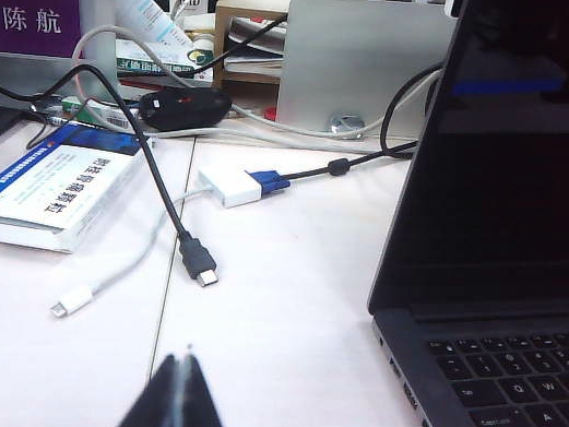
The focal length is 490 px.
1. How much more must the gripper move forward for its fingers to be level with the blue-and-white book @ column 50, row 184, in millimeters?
280 millimeters
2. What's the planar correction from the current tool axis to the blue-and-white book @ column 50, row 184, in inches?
5.4 inches to the left / 4.8 inches down
